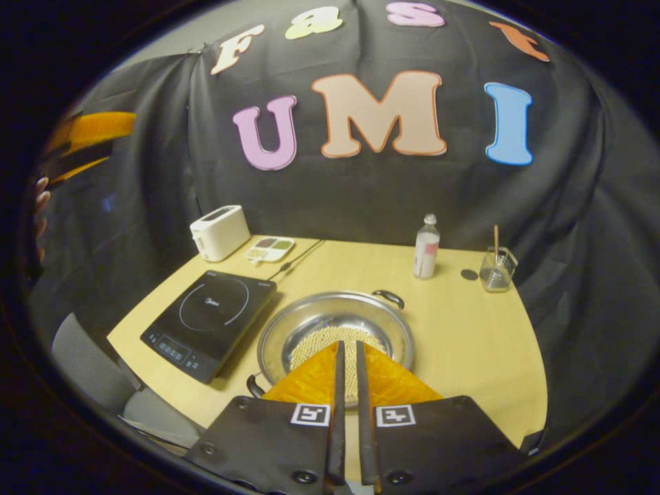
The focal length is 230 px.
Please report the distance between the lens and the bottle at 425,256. around 53.5 centimeters
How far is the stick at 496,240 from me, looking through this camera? around 48.3 centimeters
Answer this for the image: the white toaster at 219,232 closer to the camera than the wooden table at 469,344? no
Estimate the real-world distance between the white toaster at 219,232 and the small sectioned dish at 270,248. around 20.3 centimeters
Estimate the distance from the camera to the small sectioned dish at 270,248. around 79.6 centimeters
